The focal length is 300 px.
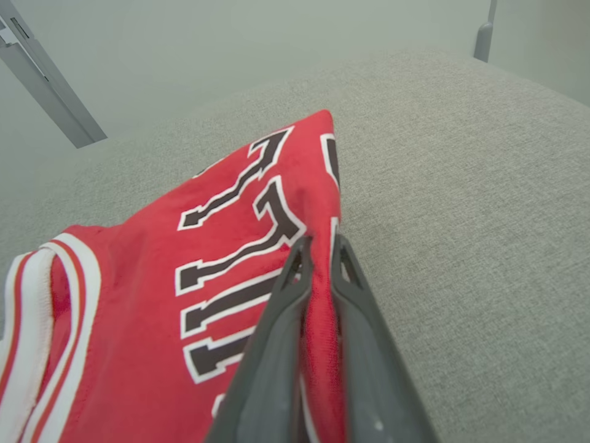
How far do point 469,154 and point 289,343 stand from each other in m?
0.22

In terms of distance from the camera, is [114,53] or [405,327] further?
[114,53]

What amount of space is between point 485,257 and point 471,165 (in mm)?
82

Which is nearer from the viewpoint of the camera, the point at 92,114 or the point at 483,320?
the point at 483,320

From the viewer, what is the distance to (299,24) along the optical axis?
622mm

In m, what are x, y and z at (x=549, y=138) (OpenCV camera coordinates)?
(0.199, -0.065, 0.222)

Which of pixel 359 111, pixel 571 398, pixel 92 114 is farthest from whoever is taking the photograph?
pixel 92 114

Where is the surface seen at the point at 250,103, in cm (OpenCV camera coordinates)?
(-5.2, -14.1, 36.0)

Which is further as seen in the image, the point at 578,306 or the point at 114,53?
the point at 114,53

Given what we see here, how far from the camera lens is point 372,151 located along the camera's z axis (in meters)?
0.25

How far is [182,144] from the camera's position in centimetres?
31.5

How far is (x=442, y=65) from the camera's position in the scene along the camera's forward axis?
0.34 metres

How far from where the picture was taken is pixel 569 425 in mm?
113

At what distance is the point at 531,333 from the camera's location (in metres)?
0.14

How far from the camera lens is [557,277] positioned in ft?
0.50

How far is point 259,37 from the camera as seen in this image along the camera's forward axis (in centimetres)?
62.0

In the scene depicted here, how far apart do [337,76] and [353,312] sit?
14.04 inches

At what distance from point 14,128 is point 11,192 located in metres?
0.42

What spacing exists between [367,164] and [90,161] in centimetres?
30.6

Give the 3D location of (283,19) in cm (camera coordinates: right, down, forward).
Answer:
(-2.3, -41.1, 60.9)

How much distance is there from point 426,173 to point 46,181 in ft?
1.27

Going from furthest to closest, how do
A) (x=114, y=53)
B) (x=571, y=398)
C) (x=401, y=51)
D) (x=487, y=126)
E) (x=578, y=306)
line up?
1. (x=114, y=53)
2. (x=401, y=51)
3. (x=487, y=126)
4. (x=578, y=306)
5. (x=571, y=398)

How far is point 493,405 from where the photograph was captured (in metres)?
0.12
